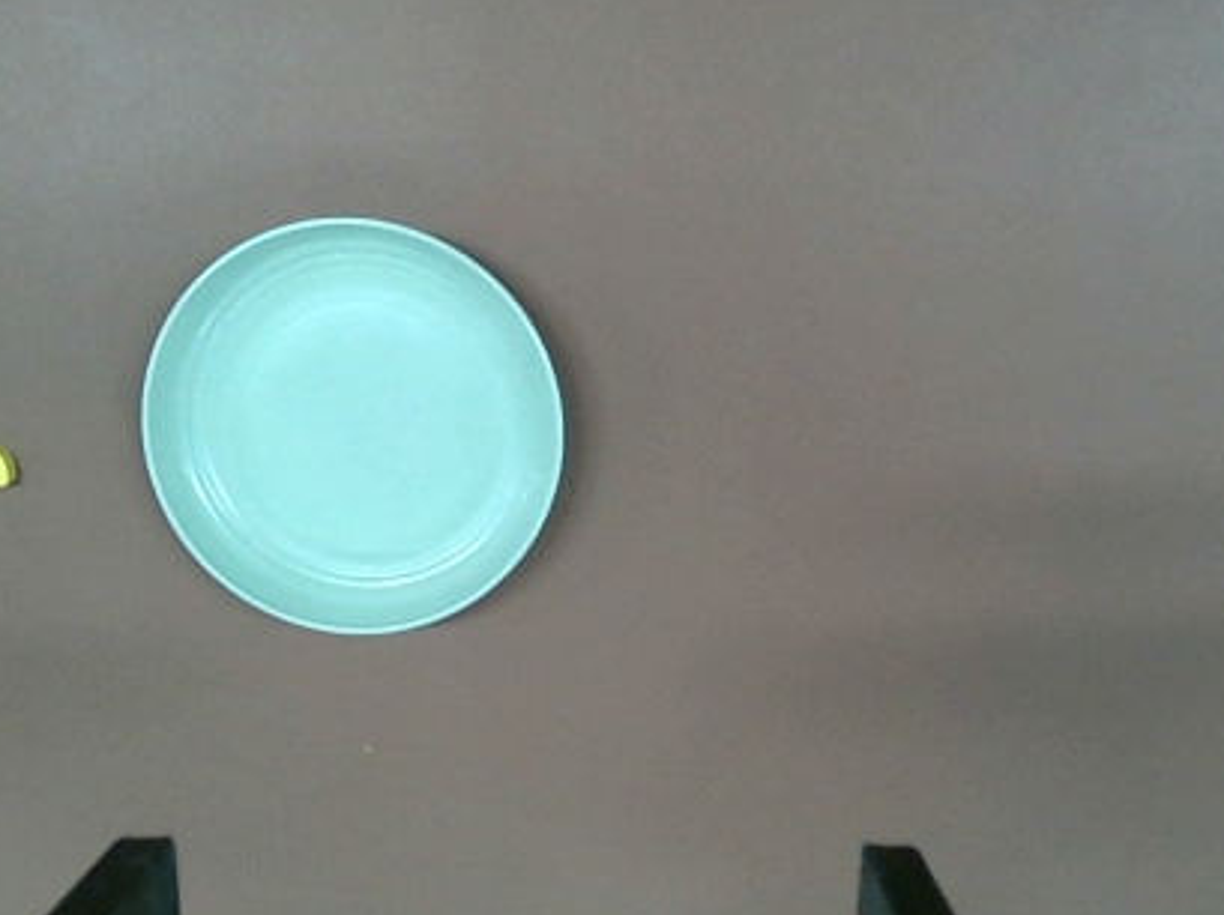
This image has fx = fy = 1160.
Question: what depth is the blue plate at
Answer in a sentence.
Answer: The distance from the camera to the blue plate is 56 centimeters.

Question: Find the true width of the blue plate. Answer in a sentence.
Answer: The estimated width of the blue plate is 20 centimeters.

